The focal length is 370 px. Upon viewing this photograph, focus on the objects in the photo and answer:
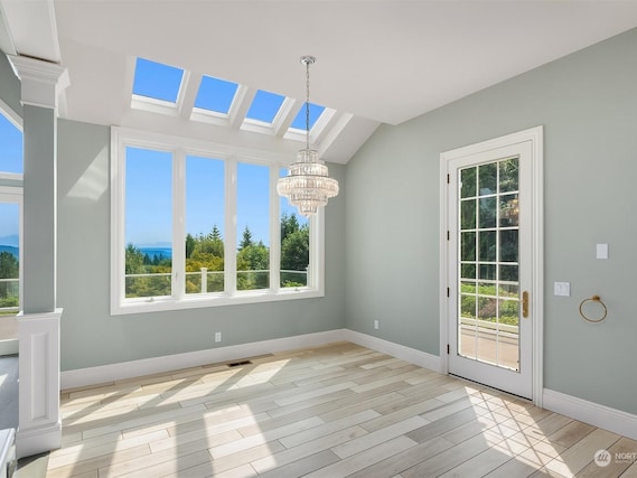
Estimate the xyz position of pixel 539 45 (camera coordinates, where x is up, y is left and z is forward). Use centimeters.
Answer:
(152, -174, 294)

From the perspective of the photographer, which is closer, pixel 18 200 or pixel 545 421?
pixel 545 421

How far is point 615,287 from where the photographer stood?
9.34 feet

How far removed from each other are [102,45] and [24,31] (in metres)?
0.59

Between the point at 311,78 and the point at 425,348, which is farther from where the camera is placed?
the point at 425,348

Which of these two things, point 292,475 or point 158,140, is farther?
point 158,140

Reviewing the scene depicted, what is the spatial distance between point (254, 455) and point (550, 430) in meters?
2.25

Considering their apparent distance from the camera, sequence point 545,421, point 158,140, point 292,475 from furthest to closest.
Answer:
point 158,140 → point 545,421 → point 292,475

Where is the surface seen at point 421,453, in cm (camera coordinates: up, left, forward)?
(-148, -71, 258)

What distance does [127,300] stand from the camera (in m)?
4.19

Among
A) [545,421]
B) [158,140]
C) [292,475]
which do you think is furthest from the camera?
[158,140]

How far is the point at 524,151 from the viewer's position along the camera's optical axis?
3.44 meters

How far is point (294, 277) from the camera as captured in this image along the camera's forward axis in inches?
212

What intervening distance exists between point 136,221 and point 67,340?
1.40 m

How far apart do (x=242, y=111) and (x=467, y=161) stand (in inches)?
103

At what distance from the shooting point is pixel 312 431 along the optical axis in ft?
9.49

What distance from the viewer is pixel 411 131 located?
4.56 meters

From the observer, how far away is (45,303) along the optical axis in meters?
2.68

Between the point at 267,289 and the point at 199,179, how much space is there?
5.57ft

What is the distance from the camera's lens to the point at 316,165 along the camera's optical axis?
3.11 metres

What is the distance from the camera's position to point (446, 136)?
413cm

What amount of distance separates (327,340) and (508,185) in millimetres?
3243

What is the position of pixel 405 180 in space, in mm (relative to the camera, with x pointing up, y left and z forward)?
(725, -1087, 4651)
